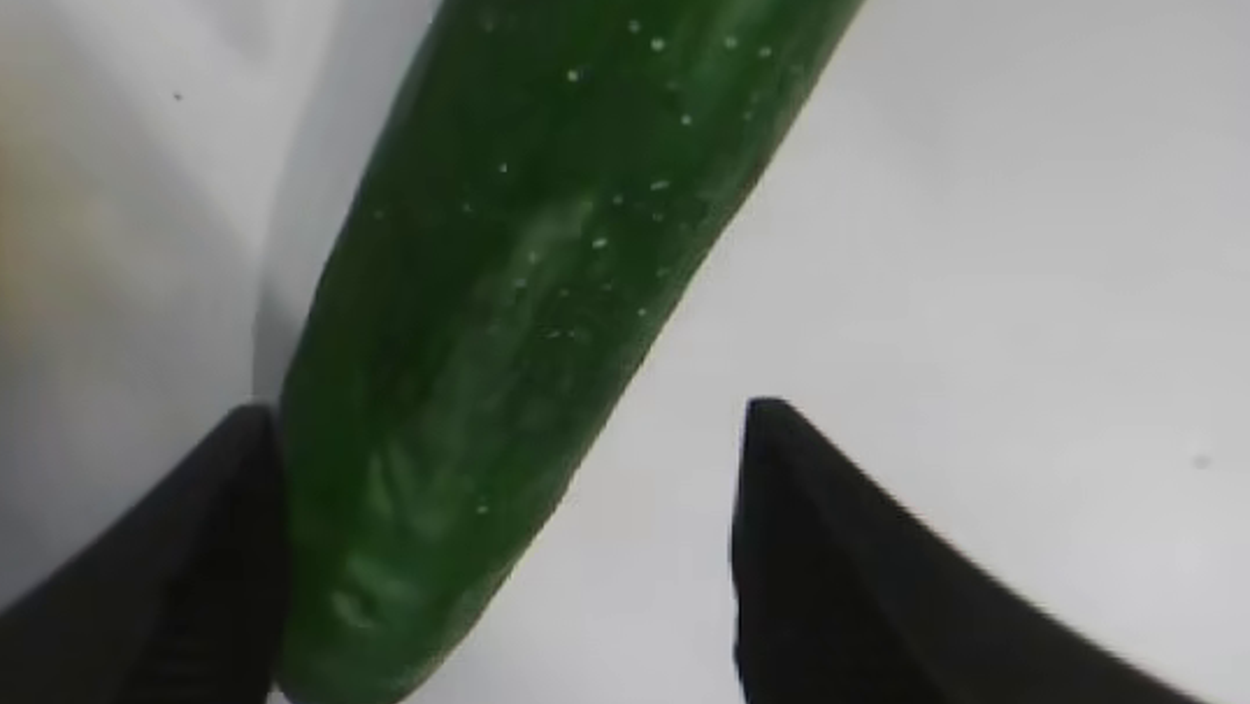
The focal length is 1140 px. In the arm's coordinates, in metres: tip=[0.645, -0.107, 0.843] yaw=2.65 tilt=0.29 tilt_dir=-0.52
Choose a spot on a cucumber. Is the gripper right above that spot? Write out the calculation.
Cucumber: pixel (600, 168)
Where the gripper would land: (543, 387)
Error right in the image ≈ 0.005 m
Error up in the image ≈ 0.028 m
Image right, in the arm's axes = (cos(yaw), sin(yaw)) = (cos(2.65), sin(2.65)) = (-0.882, 0.472)
Image up, in the arm's axes = (-sin(yaw), cos(yaw)) = (-0.472, -0.882)
Move = error right · image right + error up · image up = 0.005 · (-0.882, 0.472) + 0.028 · (-0.472, -0.882) = (-0.018, -0.022) m
Target = tip + move = (0.645, -0.107) + (-0.018, -0.022) = (0.627, -0.129) m
Distance to move = √((-0.018)² + (-0.022)²) = 0.028 m
Lined up (within 0.02 m)? 0.028 ≥ 0.02, so no
